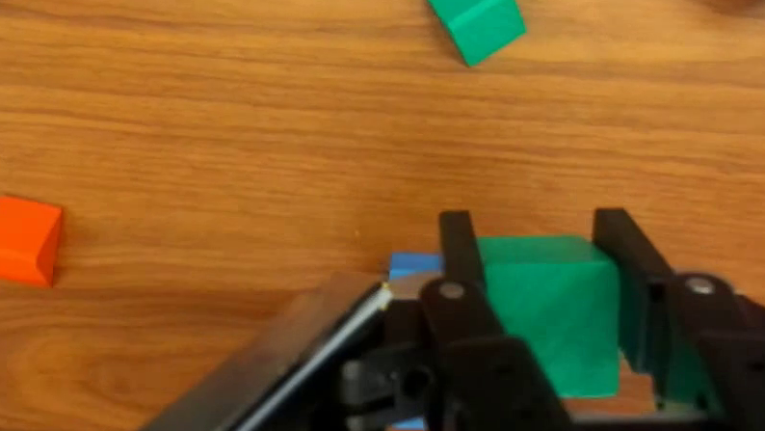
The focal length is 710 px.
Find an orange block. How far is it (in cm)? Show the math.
Location: (13, 243)
Edges: (7, 278), (23, 199)
Apparent span = √((23 − 7)² + (278 − 199)²) = 81 px
Real span ≈ 3.7 cm
Distance = focal length × real span / apparent span = 710 × 3.7 / 81 = 32.4 cm
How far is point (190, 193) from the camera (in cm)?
32.5
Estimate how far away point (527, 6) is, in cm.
30.8
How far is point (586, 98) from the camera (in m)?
0.316
